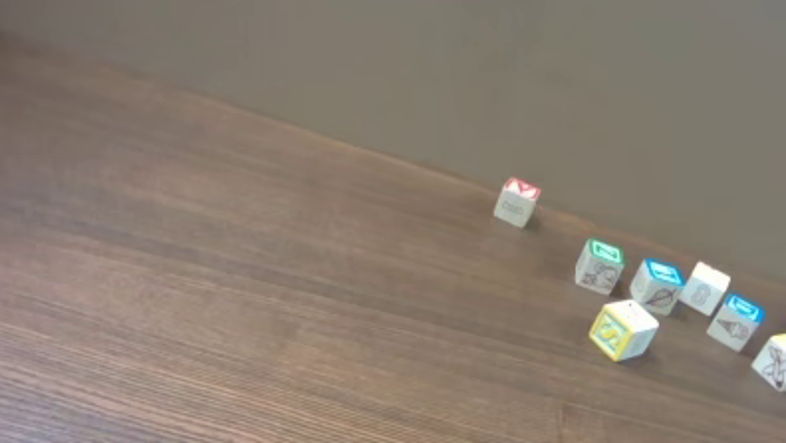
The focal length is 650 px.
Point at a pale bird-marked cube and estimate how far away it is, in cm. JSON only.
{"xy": [624, 330], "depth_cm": 43.6}
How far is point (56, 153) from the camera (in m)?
0.440
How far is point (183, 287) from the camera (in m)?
0.366
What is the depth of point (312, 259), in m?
0.429
